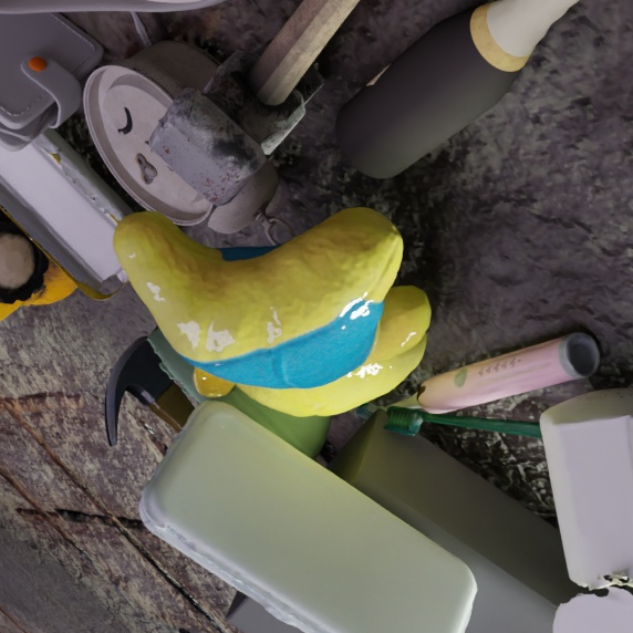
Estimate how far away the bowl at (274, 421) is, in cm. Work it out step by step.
Endpoints: (149, 342), (327, 434)
Physical size ≈ 14.1 cm
Size in pixels = sqrt((327 - 149)^2 + (434 - 342)^2) = 200 px
Focal length ≈ 1020 px
Depth = focal length * physical size / size in pixels = 1020 * 14.1 / 200 = 71.9 cm
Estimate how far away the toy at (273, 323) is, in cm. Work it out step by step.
Endpoints: (143, 304), (428, 298)
Physical size ≈ 15.6 cm
Size in pixels = sqrt((428 - 143)^2 + (304 - 298)^2) = 285 px
Depth = focal length * physical size / size in pixels = 1020 * 15.6 / 285 = 55.8 cm
